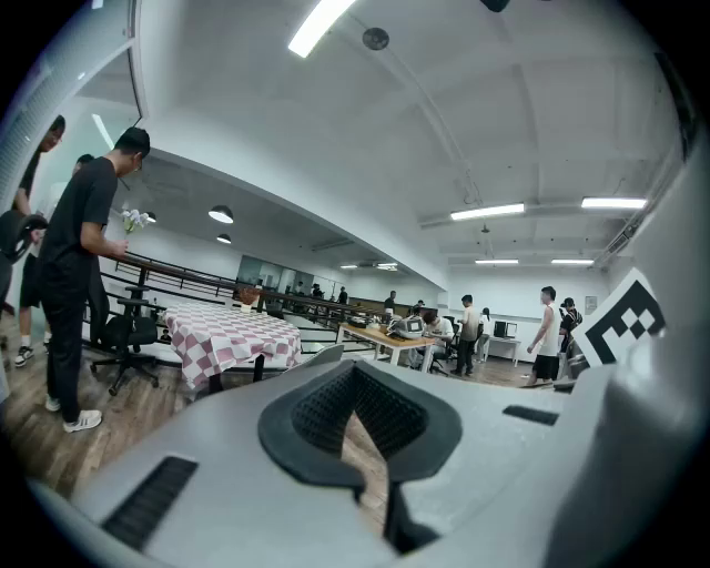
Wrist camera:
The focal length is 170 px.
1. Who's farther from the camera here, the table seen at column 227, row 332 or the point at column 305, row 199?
the point at column 305, row 199
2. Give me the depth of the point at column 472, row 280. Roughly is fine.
roughly 548 cm
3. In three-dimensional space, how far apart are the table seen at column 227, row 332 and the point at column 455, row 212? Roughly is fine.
roughly 328 cm
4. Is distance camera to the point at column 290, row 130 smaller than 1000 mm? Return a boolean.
false
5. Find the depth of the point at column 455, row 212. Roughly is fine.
roughly 245 cm
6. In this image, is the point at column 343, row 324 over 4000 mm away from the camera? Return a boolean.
false
